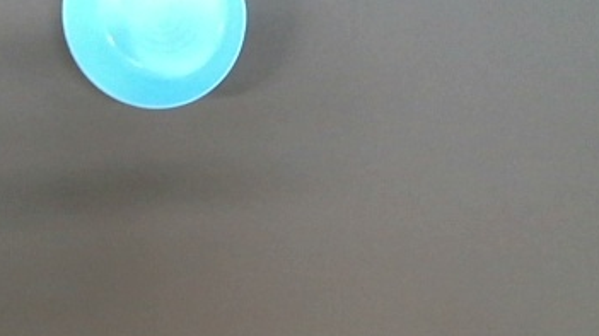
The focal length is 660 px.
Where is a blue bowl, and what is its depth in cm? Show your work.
Pixel: (154, 16)
Endpoints: (62, 14), (246, 14)
Apparent size = 246 - 62 = 184 px
Physical size: about 12.2 cm
Depth = focal length * physical size / apparent size = 660 * 12.2 / 184 = 43.8 cm
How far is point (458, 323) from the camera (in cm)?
53.7
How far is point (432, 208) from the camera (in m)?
0.505
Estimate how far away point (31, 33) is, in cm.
47.7
